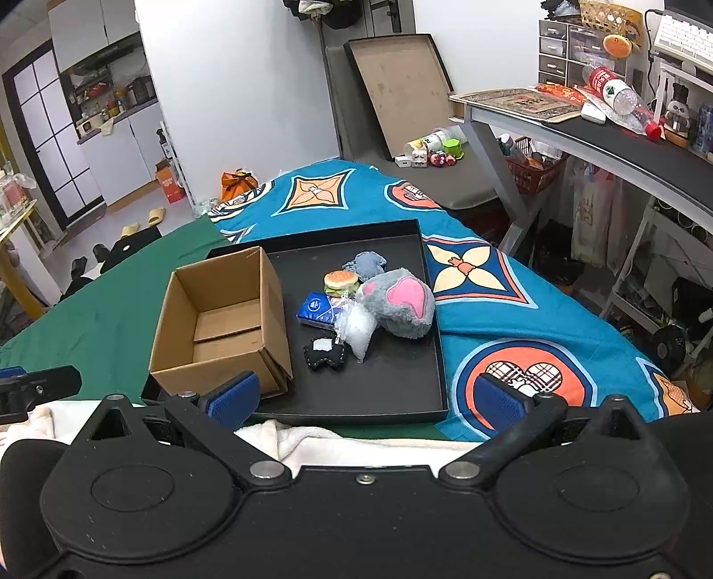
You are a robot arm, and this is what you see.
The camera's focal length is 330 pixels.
Can you estimate how far point (396, 163) is from the shallow black tray at pixel (392, 392) in mm? Return JSON. Answer: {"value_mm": 731}
What's the spatial distance between the desk at pixel (579, 129) and the empty open cardboard box at pixel (223, 325) in mm? Return JSON. Answer: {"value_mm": 600}
distance from camera to the blue tissue pack at pixel (317, 308) in mm? Return JSON. Answer: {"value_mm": 461}
Along the viewing direction, how far away is the blue-grey cloth at pixel (369, 263) in mm? Return JSON. Answer: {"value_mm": 519}
Where along the depth axis is the black pouch at pixel (324, 352), counting from the camera in mm? Return JSON. Answer: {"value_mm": 414}
